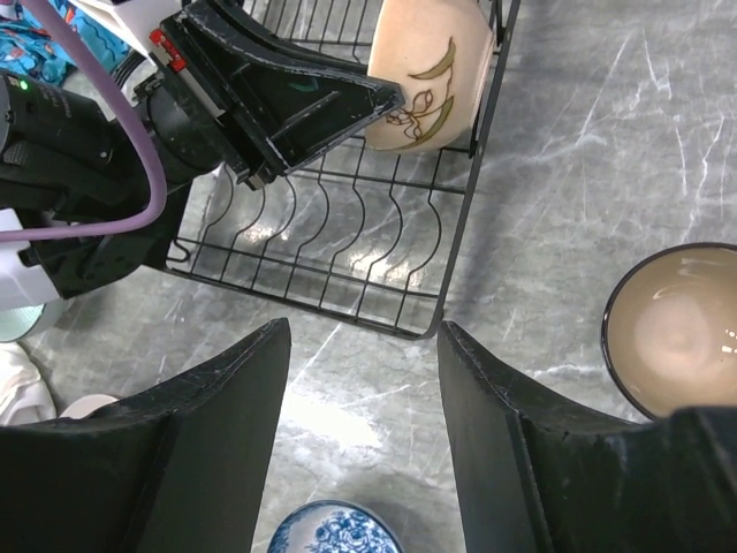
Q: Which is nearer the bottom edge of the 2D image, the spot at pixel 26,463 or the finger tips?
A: The spot at pixel 26,463.
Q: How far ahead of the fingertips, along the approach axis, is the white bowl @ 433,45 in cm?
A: 17.8 cm.
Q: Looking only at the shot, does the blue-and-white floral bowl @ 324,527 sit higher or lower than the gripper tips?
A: Lower.
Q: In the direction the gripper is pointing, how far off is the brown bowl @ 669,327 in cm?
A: 10.6 cm.
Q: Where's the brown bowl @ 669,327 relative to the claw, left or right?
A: Right.
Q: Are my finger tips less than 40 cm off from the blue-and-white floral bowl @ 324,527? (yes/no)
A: Yes.
